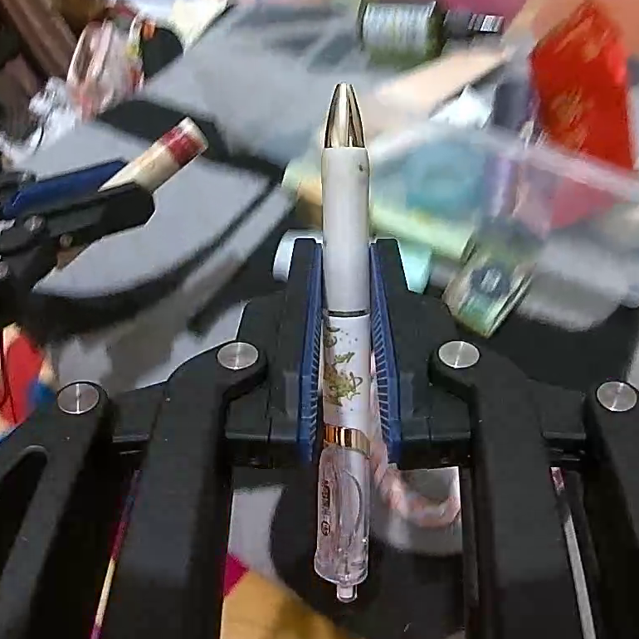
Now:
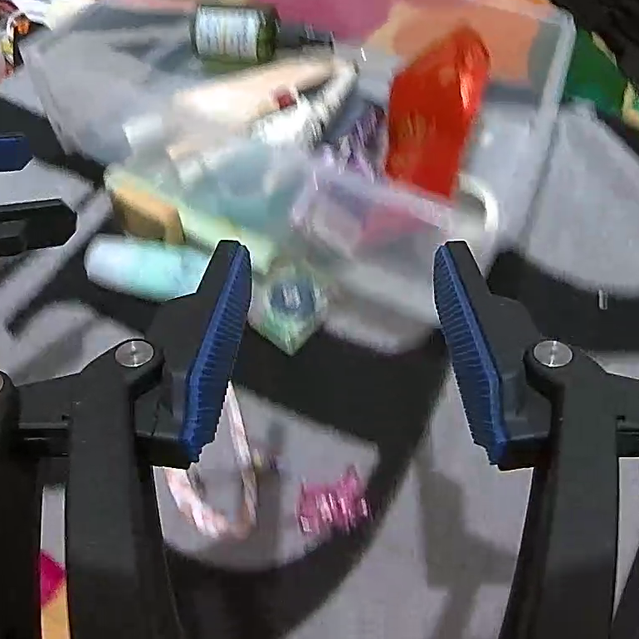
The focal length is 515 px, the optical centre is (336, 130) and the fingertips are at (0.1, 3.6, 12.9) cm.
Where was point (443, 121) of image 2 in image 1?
[600, 97]
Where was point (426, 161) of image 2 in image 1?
[594, 139]
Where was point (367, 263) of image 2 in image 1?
[555, 244]
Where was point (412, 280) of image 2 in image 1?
[598, 258]
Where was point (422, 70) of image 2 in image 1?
[560, 48]
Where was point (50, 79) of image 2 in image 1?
[211, 78]
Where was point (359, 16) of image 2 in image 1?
[504, 0]
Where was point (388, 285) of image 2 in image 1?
[576, 264]
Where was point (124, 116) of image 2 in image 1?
[292, 111]
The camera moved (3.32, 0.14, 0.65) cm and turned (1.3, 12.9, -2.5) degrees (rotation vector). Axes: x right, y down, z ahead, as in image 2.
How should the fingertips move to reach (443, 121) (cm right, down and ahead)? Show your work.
Same point in image 1: (600, 97)
Lens distortion: too large to triangulate
Estimated depth ≈ 24.5 cm
Right of the camera = (x - centre x) * depth / focal length = (443 - 336) * 24.5 / 515 = 5.1 cm
Down from the camera = (y - centre y) * depth / focal length = (121 - 130) * 24.5 / 515 = -0.4 cm
Offset = (right, down, depth) - fingertips = (5.1, -0.4, 24.5) - (0.1, 3.6, 12.9) = (5.0, -4.0, 11.6) cm
If I closed now, would that point be between the fingertips? no
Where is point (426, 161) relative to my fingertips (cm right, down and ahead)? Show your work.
Same point in image 1: (594, 139)
Lens distortion: too large to triangulate
Estimated depth ≈ 23.6 cm
Right of the camera = (x - centre x) * depth / focal length = (426 - 336) * 23.6 / 515 = 4.1 cm
Down from the camera = (y - centre y) * depth / focal length = (161 - 130) * 23.6 / 515 = 1.4 cm
Offset = (right, down, depth) - fingertips = (4.1, 1.4, 23.6) - (0.1, 3.6, 12.9) = (4.0, -2.2, 10.7) cm
If I closed now, would that point be between the fingertips? no
